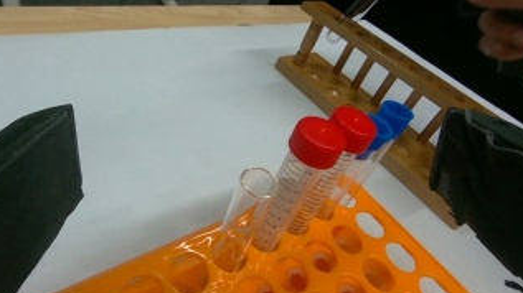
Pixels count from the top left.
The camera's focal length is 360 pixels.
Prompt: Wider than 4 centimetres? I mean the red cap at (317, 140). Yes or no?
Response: no

